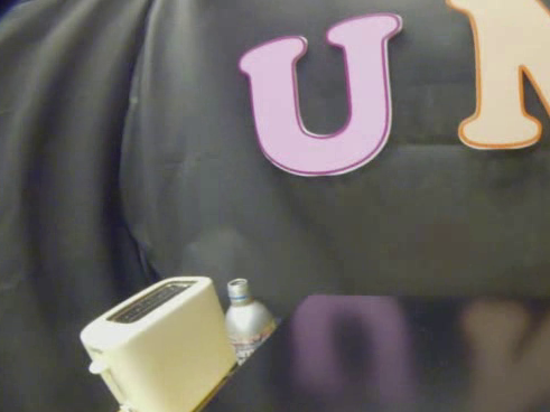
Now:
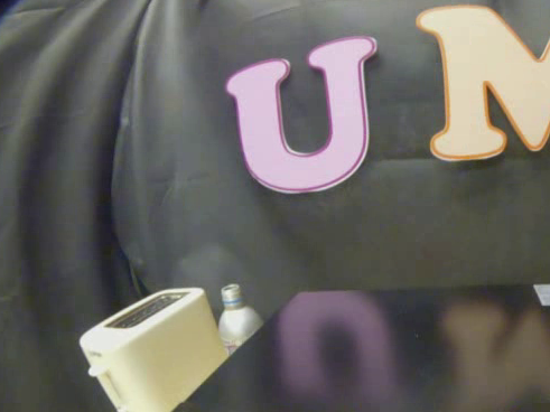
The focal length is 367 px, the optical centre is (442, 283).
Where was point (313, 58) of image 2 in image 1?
[332, 35]
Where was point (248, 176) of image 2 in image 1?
[261, 157]
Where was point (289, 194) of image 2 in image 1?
[305, 177]
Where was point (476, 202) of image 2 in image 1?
[505, 194]
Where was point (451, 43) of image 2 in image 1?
[484, 22]
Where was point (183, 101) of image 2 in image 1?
[194, 79]
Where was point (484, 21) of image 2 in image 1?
[520, 2]
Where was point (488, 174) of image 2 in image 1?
[519, 164]
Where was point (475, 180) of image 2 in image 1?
[505, 171]
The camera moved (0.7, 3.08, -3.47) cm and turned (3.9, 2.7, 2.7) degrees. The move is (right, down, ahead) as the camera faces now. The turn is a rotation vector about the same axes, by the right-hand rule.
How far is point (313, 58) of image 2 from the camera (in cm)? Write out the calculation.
Match in image 1: (332, 35)
Lens distortion: too large to triangulate
Estimated depth ≈ 50.0 cm
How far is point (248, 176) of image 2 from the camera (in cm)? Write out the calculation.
Match in image 1: (261, 157)
Lens distortion: too large to triangulate
Estimated depth ≈ 58.7 cm
